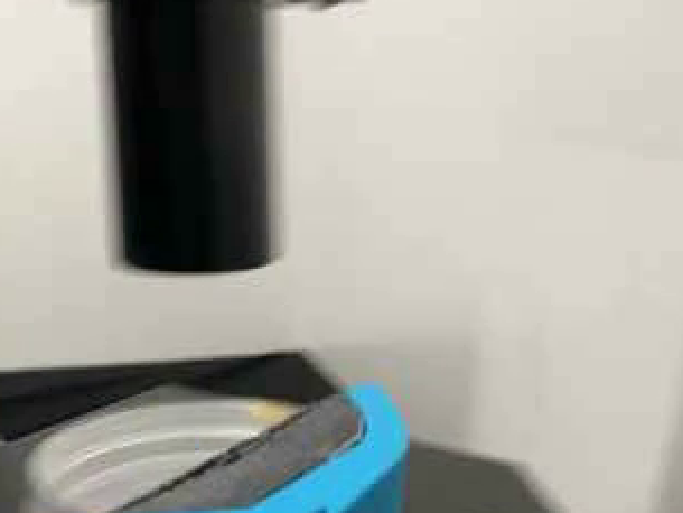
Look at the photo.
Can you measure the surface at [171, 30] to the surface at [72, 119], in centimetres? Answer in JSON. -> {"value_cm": 62.2}
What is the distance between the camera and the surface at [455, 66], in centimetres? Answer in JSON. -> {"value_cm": 64.0}
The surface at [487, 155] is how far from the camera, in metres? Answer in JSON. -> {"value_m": 0.613}
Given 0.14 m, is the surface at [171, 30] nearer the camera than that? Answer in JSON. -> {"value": false}
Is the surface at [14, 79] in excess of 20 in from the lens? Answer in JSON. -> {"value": true}
